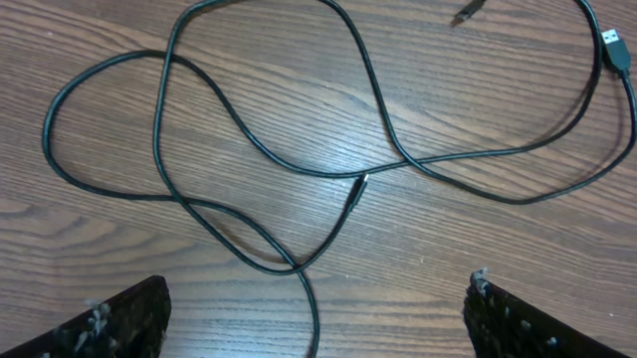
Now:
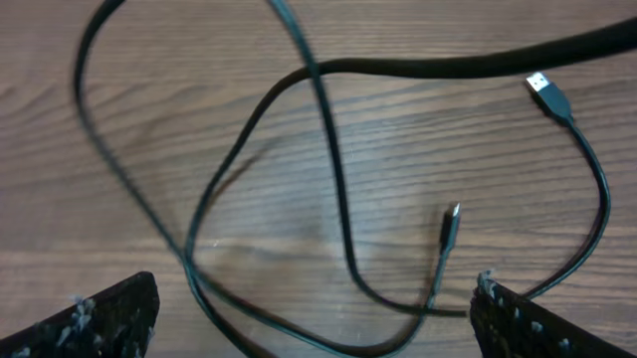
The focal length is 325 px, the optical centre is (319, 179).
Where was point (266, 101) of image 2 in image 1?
out of view
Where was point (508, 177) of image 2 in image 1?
[557, 106]
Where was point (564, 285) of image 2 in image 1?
[567, 195]
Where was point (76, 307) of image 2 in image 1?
on the gripper
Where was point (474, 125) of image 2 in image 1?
[547, 59]
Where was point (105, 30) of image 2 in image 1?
out of view
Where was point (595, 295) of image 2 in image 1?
[585, 208]
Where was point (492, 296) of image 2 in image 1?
on the gripper
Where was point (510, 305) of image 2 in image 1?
on the gripper
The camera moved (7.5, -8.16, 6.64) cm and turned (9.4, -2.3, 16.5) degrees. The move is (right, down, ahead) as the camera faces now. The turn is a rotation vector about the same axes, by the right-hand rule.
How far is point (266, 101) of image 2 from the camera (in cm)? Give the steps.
In image 1: out of view, so can't triangulate
Depth by eye ~ 25.2 cm
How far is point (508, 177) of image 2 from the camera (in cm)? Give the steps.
In image 1: (557, 106)
Lens distortion: small
Corrected for the turn = (557, 106) rotated by (-9.4, 2.3, -16.5) degrees = (544, 93)
Parallax in y = 93 - 177 = -84 px
Pixels from centre = 93 - 179 = -86 px
Depth = (focal length * move down - pixels from centre * move ahead) / parallax = (325 * (-8.16) - (-86) * 6.64) / (-84) = (-2652 - (-571.04)) / (-84) = -2080.96 / (-84) = 24.8 cm
